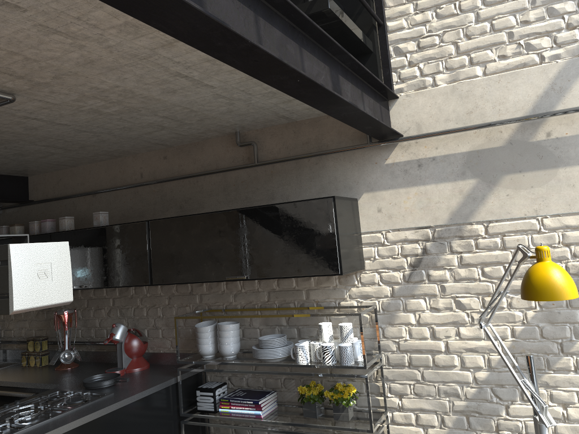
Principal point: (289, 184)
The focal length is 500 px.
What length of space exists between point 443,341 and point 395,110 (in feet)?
4.37

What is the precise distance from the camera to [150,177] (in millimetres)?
3741

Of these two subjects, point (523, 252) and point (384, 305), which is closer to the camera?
point (523, 252)

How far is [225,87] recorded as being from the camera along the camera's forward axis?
7.95 ft

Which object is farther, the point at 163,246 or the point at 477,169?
the point at 163,246

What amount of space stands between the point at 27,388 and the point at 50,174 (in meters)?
1.71

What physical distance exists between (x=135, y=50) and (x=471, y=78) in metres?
1.82

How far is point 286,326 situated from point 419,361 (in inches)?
32.6

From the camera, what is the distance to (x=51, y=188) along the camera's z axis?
4.22 metres

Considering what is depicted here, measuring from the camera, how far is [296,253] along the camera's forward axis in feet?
9.01

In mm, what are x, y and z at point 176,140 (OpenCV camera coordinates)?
(-786, -303, 3488)

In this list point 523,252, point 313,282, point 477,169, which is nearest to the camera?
point 523,252

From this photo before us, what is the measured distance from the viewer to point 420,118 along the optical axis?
2.87 m

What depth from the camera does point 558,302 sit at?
2503 mm

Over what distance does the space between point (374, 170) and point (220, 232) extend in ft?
3.23

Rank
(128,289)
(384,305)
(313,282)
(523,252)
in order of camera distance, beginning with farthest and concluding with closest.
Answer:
(128,289), (313,282), (384,305), (523,252)

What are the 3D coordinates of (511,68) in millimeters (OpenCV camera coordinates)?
(1187, -623, 2675)

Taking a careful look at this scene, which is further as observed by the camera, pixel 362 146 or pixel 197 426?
pixel 197 426

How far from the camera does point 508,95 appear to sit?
2672mm

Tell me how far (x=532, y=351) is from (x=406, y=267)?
75cm

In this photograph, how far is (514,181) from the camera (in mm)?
2632

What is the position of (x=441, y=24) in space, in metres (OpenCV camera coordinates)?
(0.87, -0.91, 2.85)

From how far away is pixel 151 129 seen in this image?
3.11 metres
